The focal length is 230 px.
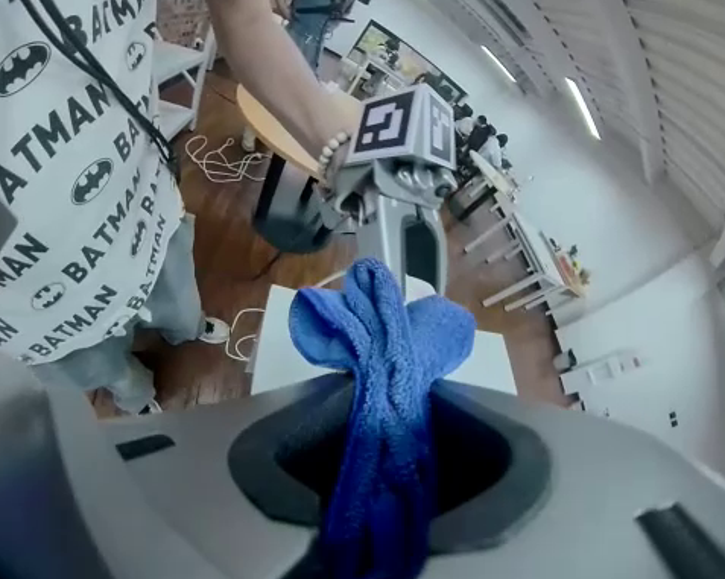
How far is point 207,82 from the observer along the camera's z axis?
4.774ft

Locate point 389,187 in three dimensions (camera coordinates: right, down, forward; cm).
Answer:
(2.0, -7.6, 15.9)

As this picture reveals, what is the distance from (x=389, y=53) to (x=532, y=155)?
11.644 ft

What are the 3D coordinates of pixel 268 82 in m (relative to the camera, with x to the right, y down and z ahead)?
(-0.115, -0.227, 0.190)

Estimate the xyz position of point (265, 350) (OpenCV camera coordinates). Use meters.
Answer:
(-0.165, 0.105, 0.379)

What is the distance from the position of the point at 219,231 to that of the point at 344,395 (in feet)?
4.560

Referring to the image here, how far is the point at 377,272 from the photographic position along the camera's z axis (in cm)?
11.2

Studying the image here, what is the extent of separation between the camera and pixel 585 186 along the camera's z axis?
8.600 ft

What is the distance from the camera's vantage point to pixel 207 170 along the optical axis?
1.239m

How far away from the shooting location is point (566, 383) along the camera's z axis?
2.591m

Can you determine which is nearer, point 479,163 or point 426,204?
point 426,204

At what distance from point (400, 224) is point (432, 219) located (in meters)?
0.060

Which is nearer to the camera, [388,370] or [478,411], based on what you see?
[478,411]

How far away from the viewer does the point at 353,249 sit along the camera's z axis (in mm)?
1642

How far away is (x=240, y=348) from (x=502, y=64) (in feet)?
21.993

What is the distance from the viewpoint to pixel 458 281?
2298mm

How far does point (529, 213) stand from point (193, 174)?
4982 millimetres

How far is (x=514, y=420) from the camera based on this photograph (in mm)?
61

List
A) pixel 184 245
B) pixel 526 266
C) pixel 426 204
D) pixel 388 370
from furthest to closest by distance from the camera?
1. pixel 526 266
2. pixel 184 245
3. pixel 426 204
4. pixel 388 370

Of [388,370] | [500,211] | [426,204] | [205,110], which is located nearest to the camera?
[388,370]

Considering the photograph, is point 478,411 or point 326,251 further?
point 326,251

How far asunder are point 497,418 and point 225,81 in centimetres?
296.0

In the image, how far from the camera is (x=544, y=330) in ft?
9.978
